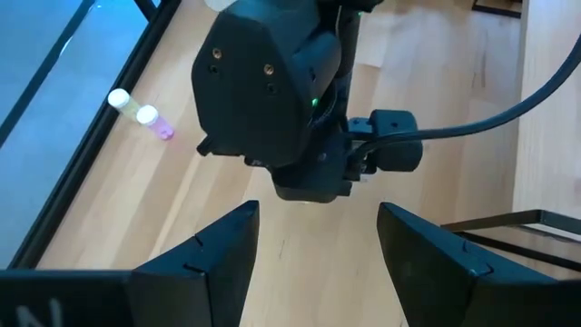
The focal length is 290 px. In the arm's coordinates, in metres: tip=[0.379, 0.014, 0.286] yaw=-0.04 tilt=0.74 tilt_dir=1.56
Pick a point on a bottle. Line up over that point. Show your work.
Bottle: at (150, 119)
Where the gripper would land: (309, 267)
Error right in the picture: about -0.211 m
Error up in the picture: about 0.187 m
Picture right, in the arm's axes = (cos(yaw), sin(yaw)) = (cos(-0.04), sin(-0.04)) = (0.999, -0.040)
Picture up, in the arm's axes = (-sin(yaw), cos(yaw)) = (0.040, 0.999)
Move = error right * picture right + error up * picture up = -0.211 * (0.999, -0.040) + 0.187 * (0.040, 0.999) = (-0.203, 0.195) m
Goal = tip + move = (0.379, 0.014) + (-0.203, 0.195) = (0.176, 0.209) m
Distance to move = sqrt((-0.203)^2 + 0.195^2) = 0.281 m
Lined up before moving (within 0.02 m)? 0.281 >= 0.02, so no
